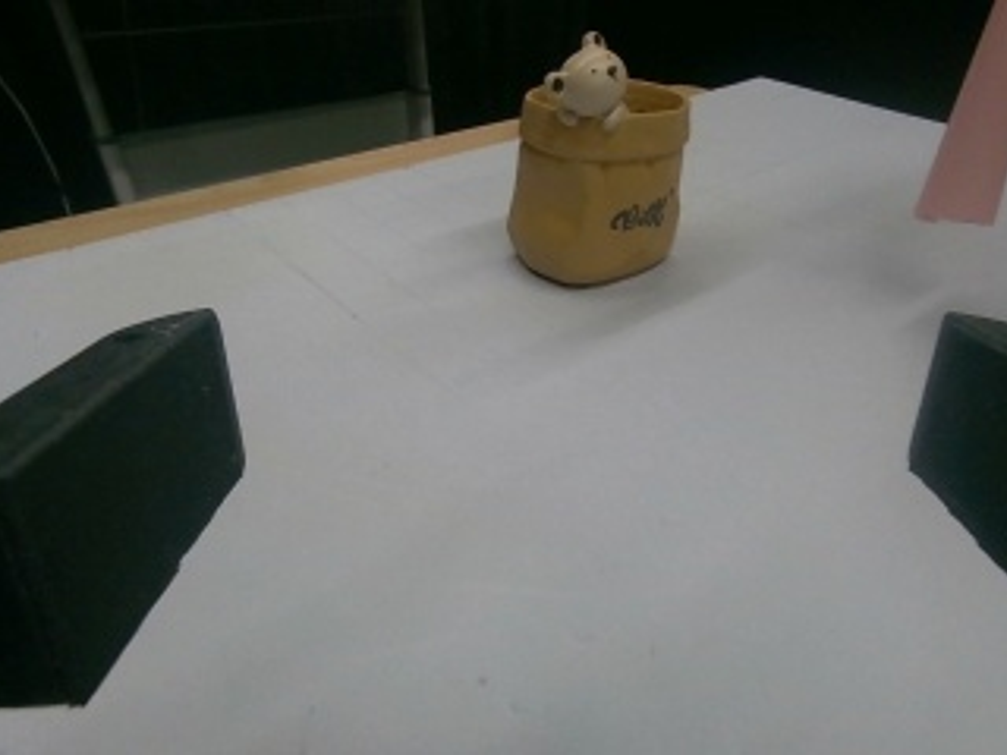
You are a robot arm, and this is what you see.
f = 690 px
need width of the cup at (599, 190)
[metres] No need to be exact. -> 0.08m
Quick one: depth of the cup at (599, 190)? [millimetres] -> 296mm
